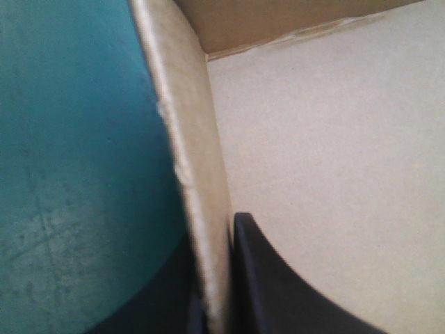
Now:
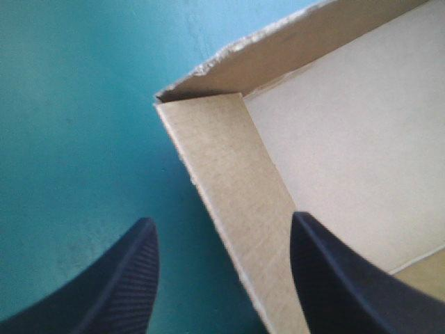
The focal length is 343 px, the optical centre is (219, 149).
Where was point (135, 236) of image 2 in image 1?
on the gripper
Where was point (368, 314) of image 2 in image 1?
on the gripper
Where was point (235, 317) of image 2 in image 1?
out of view
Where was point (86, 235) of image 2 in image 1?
out of view
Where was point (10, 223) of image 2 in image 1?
out of view
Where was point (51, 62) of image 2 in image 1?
out of view
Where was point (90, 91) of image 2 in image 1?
out of view
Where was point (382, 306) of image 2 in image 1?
on the gripper
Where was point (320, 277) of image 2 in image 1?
on the gripper
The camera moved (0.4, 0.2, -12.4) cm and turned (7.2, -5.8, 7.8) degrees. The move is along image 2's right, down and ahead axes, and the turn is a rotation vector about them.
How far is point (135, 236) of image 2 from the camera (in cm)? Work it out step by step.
In image 1: it moves with the camera, so can't triangulate
Estimated depth: about 10.0 cm
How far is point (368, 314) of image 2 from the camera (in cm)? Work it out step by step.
In image 1: it moves with the camera, so can't triangulate
Estimated depth: about 6.2 cm
